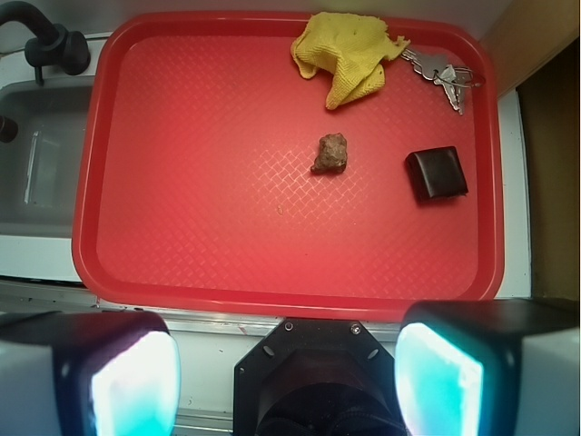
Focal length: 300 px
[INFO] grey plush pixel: Not visible.
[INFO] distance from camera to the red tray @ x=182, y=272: 293 millimeters.
